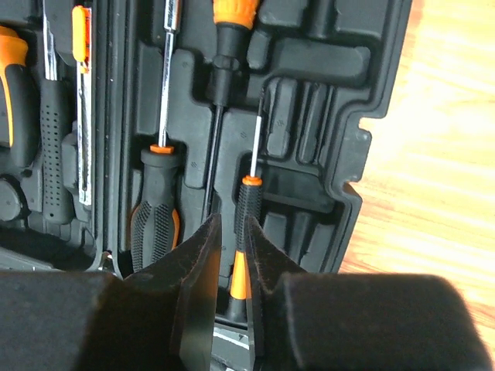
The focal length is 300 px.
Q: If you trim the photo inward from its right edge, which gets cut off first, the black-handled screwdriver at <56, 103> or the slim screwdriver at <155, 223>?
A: The slim screwdriver
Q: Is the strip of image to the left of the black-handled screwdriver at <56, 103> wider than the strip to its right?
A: No
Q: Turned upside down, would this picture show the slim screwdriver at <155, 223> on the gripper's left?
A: No
